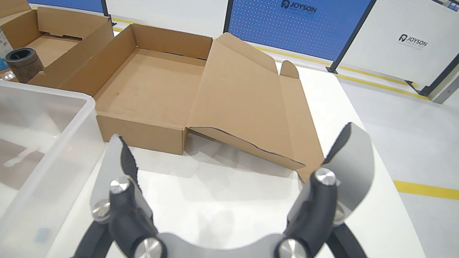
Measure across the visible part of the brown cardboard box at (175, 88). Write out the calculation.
True size ≈ 48.0 cm
Edge pixels: (78, 69), (310, 116)
Size in the image = √((310 − 78)² + (116 − 69)²) = 237 px
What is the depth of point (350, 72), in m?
2.384
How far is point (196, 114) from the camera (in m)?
0.294
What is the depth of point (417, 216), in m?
1.153
